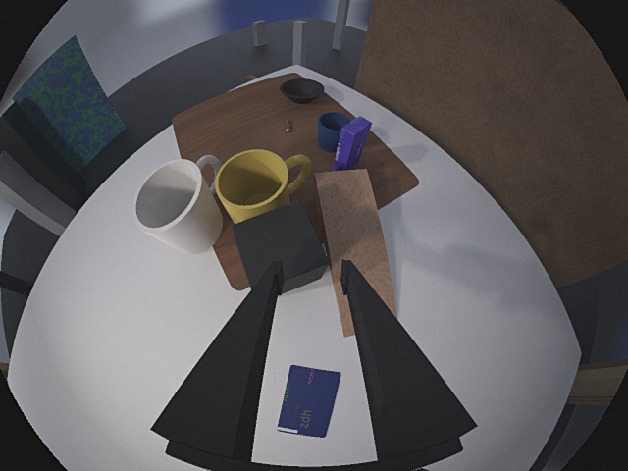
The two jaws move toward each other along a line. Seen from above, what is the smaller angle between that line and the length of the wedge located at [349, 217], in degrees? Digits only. 80
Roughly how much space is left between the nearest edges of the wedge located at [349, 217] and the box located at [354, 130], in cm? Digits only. 1.7
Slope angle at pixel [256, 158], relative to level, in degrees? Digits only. 90
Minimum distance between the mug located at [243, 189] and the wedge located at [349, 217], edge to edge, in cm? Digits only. 0.5
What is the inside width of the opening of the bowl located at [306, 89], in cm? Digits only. 7.3
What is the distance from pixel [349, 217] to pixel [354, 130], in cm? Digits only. 9.7
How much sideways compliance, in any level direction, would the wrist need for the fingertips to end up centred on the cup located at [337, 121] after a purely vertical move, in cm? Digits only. 21.4
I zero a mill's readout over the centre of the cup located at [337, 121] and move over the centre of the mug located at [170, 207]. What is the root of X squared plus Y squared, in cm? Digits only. 22.6
